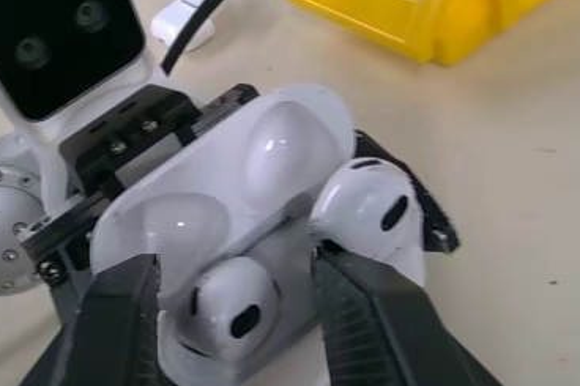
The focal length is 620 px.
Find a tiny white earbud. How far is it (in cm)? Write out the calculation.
Position in the image: (227, 315)
Edge pixels: (207, 354), (256, 263)
Apparent size = √((256 − 207)² + (354 − 263)²) = 103 px
True size ≈ 1.9 cm
Distance = focal length × true size ÷ apparent size = 620 × 1.9 ÷ 103 = 11.4 cm
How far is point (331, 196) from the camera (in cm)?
11.2
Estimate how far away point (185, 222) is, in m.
0.113
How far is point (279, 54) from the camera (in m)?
0.389
